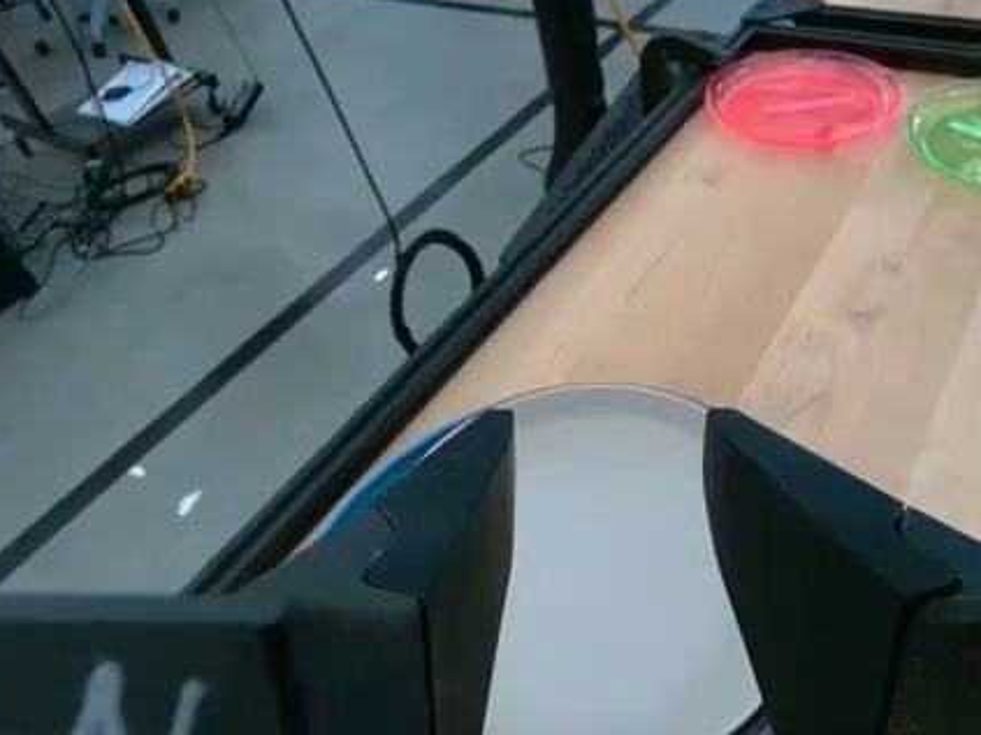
end effector to the grey top plate at <592, 527> axial	21.5 cm.
the grey top plate at <592, 527> above/below tool axis (wrist cam)	Down by 16.2 cm.
